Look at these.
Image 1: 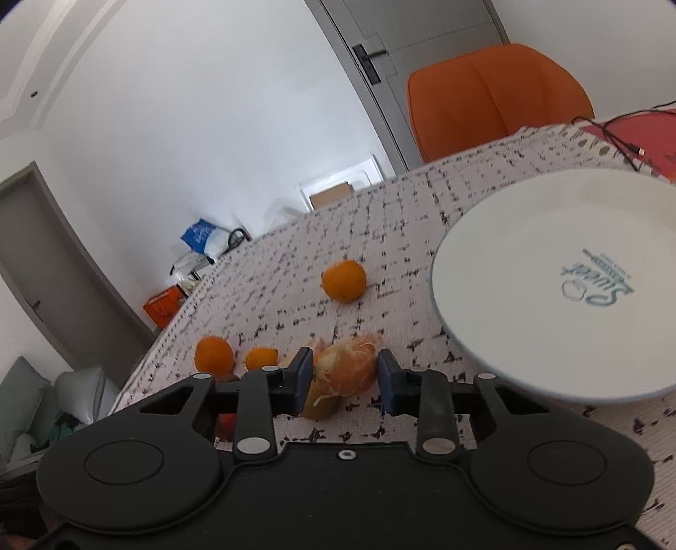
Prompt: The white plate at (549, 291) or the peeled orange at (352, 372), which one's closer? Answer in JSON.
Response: {"value": "peeled orange"}

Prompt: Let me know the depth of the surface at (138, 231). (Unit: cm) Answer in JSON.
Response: {"value_cm": 199.0}

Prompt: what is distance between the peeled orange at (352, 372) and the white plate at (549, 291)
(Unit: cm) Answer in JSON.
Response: {"value_cm": 13.5}

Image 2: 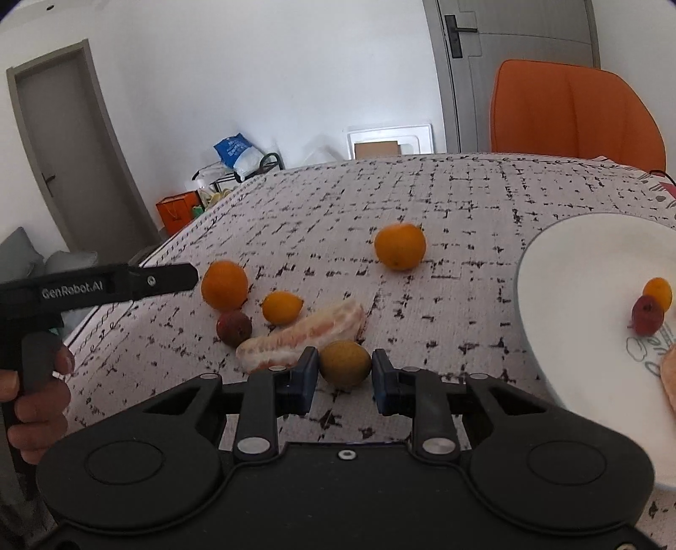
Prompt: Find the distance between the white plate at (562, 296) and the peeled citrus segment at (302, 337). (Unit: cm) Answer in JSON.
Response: {"value_cm": 15.8}

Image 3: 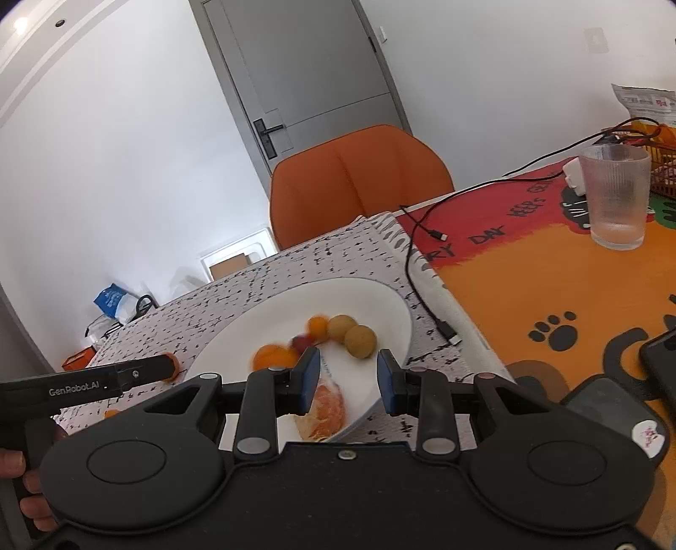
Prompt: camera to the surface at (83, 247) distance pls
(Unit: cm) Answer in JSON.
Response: {"value_cm": 157.5}

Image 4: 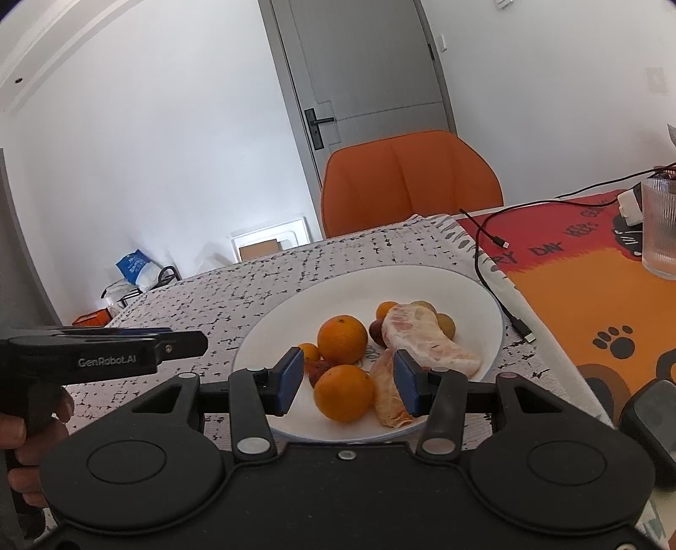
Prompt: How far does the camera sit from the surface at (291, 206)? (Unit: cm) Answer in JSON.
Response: {"value_cm": 174.2}

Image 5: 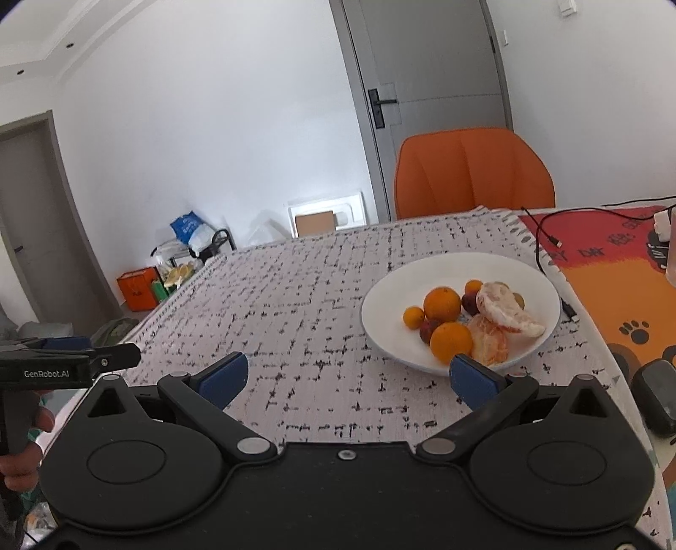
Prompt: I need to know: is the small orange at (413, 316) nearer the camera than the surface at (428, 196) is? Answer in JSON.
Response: {"value": true}

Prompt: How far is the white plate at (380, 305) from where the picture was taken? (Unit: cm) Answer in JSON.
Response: {"value_cm": 33.9}

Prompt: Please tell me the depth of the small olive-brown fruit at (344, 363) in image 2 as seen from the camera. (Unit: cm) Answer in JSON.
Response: {"value_cm": 12.8}

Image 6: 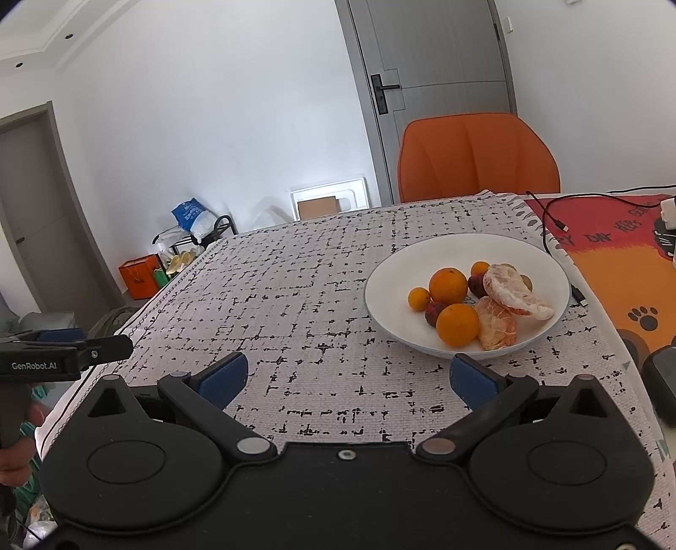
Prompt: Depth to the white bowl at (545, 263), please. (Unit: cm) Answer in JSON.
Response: {"value_cm": 28.4}

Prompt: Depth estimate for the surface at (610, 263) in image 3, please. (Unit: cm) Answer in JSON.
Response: {"value_cm": 22.9}

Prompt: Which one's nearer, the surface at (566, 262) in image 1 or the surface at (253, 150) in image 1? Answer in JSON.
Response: {"value": "surface at (566, 262) in image 1"}

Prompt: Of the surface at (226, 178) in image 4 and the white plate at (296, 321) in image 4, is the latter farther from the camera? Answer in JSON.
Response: {"value": false}

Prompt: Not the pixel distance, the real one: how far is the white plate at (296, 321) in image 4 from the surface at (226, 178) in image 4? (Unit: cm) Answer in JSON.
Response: {"value_cm": 163.7}

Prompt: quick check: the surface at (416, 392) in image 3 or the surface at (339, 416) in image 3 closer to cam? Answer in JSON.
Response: {"value": "surface at (416, 392) in image 3"}

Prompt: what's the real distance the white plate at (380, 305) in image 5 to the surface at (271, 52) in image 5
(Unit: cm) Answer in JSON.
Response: {"value_cm": 180.2}

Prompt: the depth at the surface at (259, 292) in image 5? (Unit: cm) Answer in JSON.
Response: {"value_cm": 47.9}

